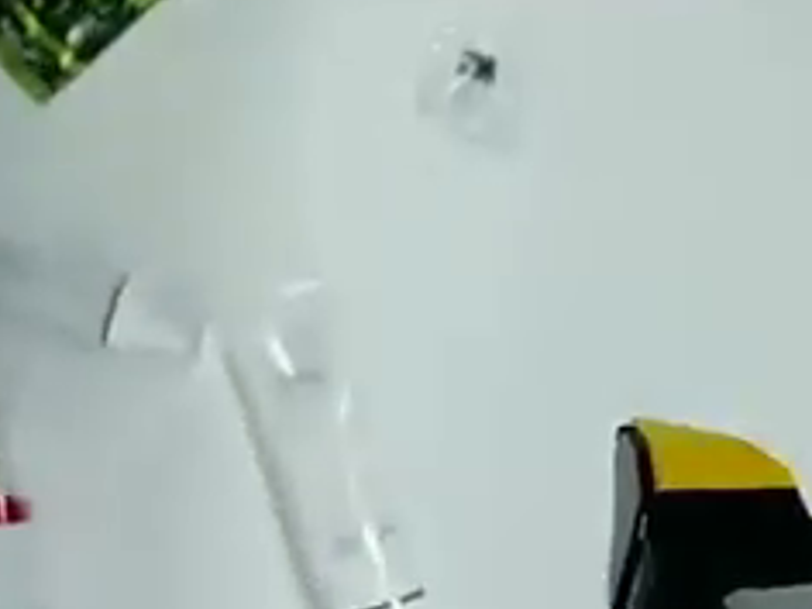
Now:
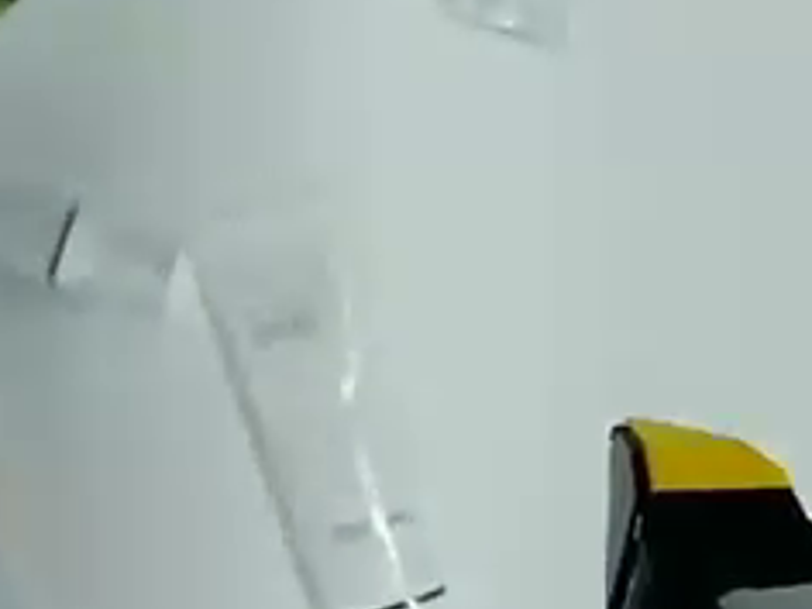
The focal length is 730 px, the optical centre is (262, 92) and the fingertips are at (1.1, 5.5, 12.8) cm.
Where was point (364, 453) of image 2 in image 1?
[355, 475]
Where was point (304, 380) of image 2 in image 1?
[308, 419]
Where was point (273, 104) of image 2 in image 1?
[283, 193]
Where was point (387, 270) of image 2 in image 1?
[377, 330]
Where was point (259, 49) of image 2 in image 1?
[272, 145]
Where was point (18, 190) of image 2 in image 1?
[71, 262]
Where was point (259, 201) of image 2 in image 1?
[272, 271]
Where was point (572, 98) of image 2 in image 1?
[535, 193]
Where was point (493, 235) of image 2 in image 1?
[465, 305]
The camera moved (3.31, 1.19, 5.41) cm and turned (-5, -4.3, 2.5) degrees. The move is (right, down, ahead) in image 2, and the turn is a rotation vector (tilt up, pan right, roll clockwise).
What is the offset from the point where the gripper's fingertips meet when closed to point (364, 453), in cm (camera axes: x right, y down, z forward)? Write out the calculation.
In image 1: (355, 475)
Lens distortion: too large to triangulate
Depth by eye ≈ 24.1 cm
Right of the camera ≈ 3.7 cm
Down from the camera ≈ 13.2 cm
From the fingertips = (right, down, depth) − fingertips = (3.7, 13.2, 24.1) − (1.1, 5.5, 12.8) = (2.6, 7.7, 11.3) cm
If I closed now, would that point be between the fingertips? no
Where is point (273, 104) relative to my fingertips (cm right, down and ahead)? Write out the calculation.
In image 1: (283, 193)
Lens distortion: small
Corrected for the turn = (283, 193) rotated by (5, 4.3, -2.5) degrees = (341, 127)
Shift in x = 341 − 273 = 68 px
Pixels from centre = 341 − 262 = 79 px
Depth = (focal length × move right − pixels from centre × move ahead) ÷ shift = (730 × 3.31 − 79 × 5.41) ÷ 68 = (2416.3 − 427.39) ÷ 68 = 1988.91 ÷ 68 = 29.2 cm
Right of the camera = (x − centre x) × depth ÷ focal length = (273 − 262) × 29.2 ÷ 730 = 0.4 cm
Down from the camera = (y − centre y) × depth ÷ focal length = (104 − 92) × 29.2 ÷ 730 = 0.5 cm
From the fingertips = (right, down, depth) − fingertips = (0.4, 0.5, 29.2) − (1.1, 5.5, 12.8) = (-0.7, -5.0, 16.4) cm
If I closed now, would that point be between the fingertips? no
